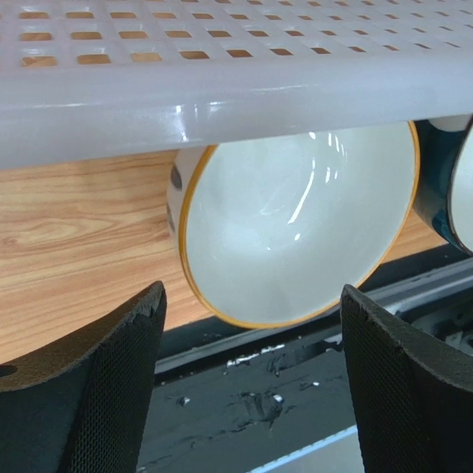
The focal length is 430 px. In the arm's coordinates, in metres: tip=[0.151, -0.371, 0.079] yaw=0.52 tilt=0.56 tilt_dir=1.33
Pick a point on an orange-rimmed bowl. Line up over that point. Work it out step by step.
Orange-rimmed bowl: at (292, 232)
Going straight down, the gripper lands at: (219, 251)
Error right in the picture ~ 0.042 m
Error up in the picture ~ -0.005 m, ignoring height (the point only appears above the landing spot because of the viewpoint)
Picture right, in the arm's axes = (cos(yaw), sin(yaw)) = (cos(0.52), sin(0.52)) = (0.868, 0.497)
Picture up, in the arm's axes = (-sin(yaw), cos(yaw)) = (-0.497, 0.868)
Move = error right * picture right + error up * picture up = 0.042 * (0.868, 0.497) + (-0.005) * (-0.497, 0.868) = (0.039, 0.017) m
Target = tip + move = (0.151, -0.371) + (0.039, 0.017) = (0.190, -0.354) m
Distance to move = sqrt(0.039**2 + 0.017**2) = 0.043 m
Lined up to begin with (within 0.02 m)? 0.043 >= 0.02, so no
